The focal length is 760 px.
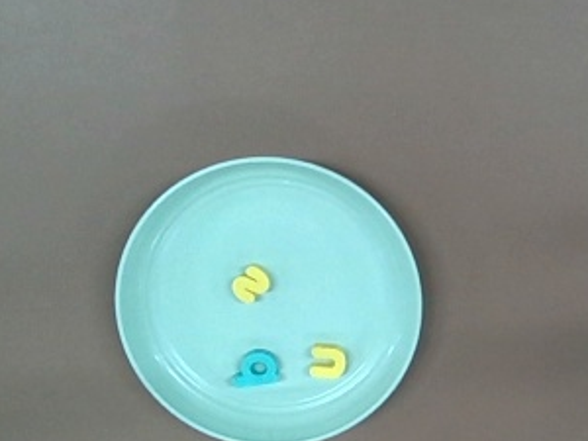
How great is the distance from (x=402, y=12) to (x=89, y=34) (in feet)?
0.643

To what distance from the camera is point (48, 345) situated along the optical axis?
0.549 metres

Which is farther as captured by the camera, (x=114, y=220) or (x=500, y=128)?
(x=114, y=220)

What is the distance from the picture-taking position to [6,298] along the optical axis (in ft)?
1.789

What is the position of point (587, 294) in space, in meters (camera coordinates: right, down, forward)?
(0.204, 0.052, 0.505)

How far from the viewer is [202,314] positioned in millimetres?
531

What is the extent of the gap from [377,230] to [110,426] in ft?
0.778

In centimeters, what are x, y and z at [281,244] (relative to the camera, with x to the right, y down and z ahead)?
(-0.7, 1.6, 51.7)

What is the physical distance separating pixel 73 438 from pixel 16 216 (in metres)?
0.161

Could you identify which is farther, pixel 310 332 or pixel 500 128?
pixel 310 332

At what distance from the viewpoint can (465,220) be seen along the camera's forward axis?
0.505 metres

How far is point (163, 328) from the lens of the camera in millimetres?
531

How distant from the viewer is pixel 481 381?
1.719 ft

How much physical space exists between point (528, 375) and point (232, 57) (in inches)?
11.62

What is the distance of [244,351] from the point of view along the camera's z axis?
1.750 feet

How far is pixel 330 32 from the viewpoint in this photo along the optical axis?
0.492 m

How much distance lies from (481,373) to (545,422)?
6.3cm

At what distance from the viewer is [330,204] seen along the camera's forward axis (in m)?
0.507

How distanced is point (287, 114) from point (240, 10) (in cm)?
6.9

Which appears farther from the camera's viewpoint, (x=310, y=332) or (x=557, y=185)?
(x=310, y=332)

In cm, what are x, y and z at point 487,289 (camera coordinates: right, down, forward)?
(13.3, 4.7, 51.1)
